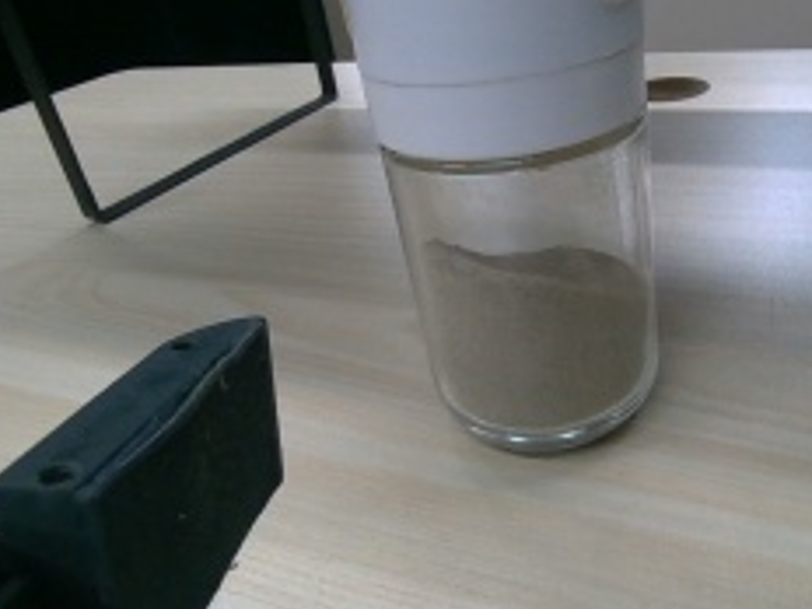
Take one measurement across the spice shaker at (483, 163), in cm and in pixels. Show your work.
True span ≈ 6.9 cm
Endpoints: (387, 168), (646, 157)
Span in pixels = sqrt((646 - 387)^2 + (168 - 157)^2) = 259 px
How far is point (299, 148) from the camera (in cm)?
52.5
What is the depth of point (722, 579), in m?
0.193
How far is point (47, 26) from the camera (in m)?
1.239
